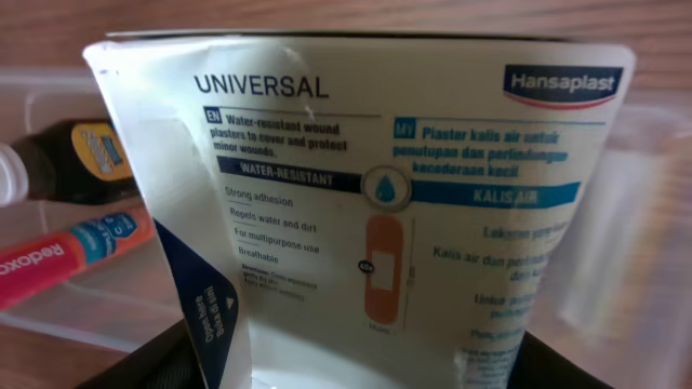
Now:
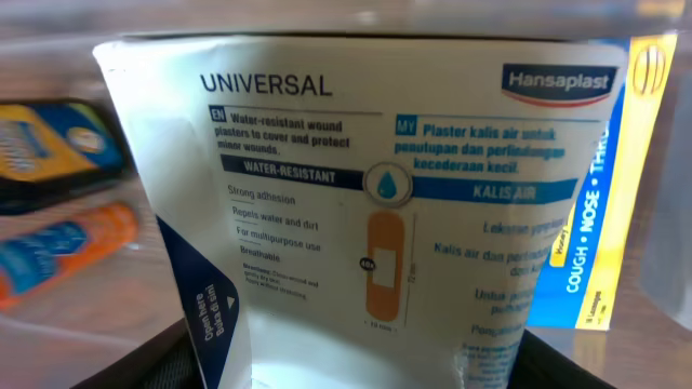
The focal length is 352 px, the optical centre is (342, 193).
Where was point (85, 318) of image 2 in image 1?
[113, 295]
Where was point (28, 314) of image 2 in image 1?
[63, 289]
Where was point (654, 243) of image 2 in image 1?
[568, 264]
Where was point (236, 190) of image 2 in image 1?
moved
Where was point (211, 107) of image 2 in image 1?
moved
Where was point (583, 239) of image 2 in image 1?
hidden
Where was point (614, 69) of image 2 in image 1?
on the gripper
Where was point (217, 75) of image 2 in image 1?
moved
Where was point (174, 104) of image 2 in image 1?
moved
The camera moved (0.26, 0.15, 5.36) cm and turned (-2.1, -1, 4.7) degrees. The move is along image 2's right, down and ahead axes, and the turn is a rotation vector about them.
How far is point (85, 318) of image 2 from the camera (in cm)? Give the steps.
In image 1: (113, 295)
Lens distortion: small
Corrected for the turn = (113, 295) rotated by (2.1, 1, -4.7) degrees = (132, 298)
Disparity in x = 132 − 85 = 47 px
Pixels from centre = 132 − 342 = -210 px
Depth = (focal length × move right − pixels from centre × move ahead) / disparity = (352 × 0.26 − (-210) × 5.36) / 47 = (91.52 − (-1125.6)) / 47 = 1217.12 / 47 = 25.9 cm
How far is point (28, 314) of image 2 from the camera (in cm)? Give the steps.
In image 1: (63, 289)
Lens distortion: small
Corrected for the turn = (63, 289) rotated by (2.1, 1, -4.7) degrees = (84, 296)
Disparity in x = 84 − 28 = 56 px
Pixels from centre = 84 − 342 = -258 px
Depth = (focal length × move right − pixels from centre × move ahead) / disparity = (352 × 0.26 − (-258) × 5.36) / 56 = (91.52 − (-1382.88)) / 56 = 1474.4 / 56 = 26.3 cm
